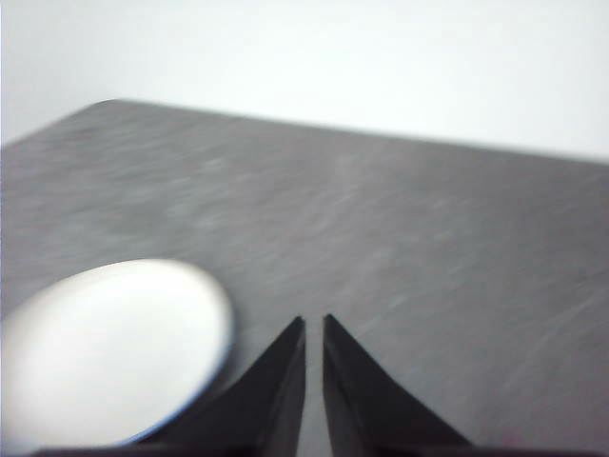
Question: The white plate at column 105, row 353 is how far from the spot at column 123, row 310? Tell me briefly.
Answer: Close to 0.054m.

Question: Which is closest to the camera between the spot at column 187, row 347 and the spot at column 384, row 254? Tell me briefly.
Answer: Should be the spot at column 187, row 347.

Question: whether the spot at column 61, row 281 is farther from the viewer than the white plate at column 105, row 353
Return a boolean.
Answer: true

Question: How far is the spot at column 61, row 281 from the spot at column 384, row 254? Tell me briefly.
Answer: About 0.389m apart.

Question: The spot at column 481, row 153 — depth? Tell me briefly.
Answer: About 0.742m from the camera.

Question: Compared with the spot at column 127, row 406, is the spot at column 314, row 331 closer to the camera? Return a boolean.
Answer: false

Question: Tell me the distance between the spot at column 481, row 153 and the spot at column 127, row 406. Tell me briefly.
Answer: roughly 0.648m

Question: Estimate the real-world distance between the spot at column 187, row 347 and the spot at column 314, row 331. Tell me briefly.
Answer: Roughly 0.126m in a straight line.

